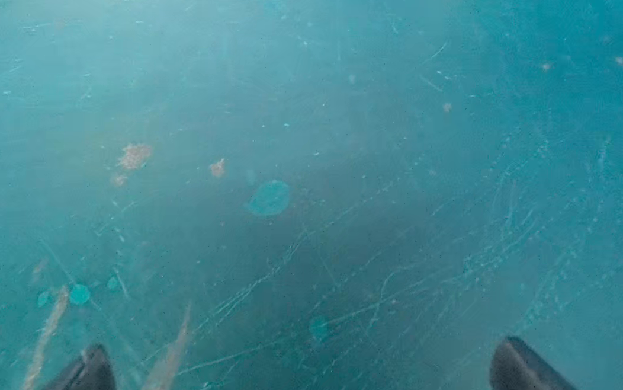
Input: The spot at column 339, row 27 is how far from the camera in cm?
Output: 21.3
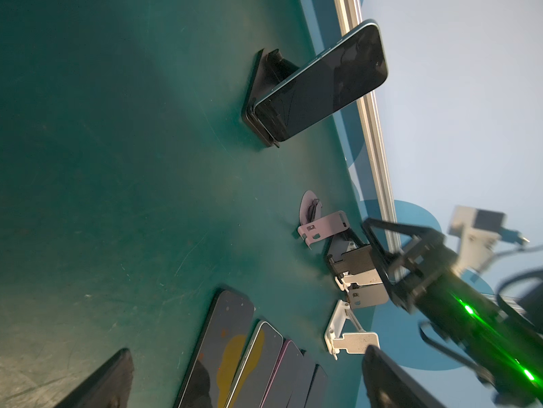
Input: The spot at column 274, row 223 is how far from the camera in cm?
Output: 35.5
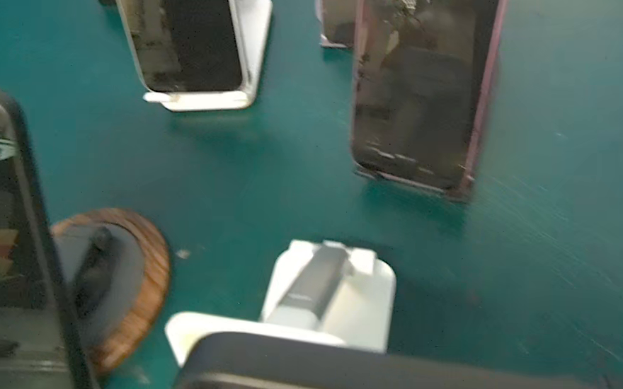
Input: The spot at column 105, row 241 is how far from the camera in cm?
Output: 29.9
